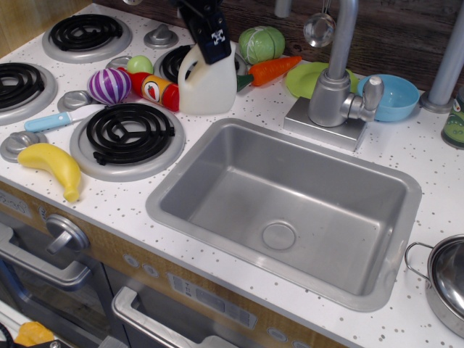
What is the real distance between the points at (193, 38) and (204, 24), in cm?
6.2
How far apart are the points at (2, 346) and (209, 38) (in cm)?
27.6
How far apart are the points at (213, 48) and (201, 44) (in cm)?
1.9
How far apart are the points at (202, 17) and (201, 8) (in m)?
0.015
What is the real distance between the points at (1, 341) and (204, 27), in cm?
27.6
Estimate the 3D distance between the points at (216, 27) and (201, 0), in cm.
3.1
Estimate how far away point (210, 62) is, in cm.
40.5
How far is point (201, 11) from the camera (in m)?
0.360
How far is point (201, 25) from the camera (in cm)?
37.4
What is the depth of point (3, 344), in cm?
26.5
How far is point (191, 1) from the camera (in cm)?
37.3
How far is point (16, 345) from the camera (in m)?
0.264
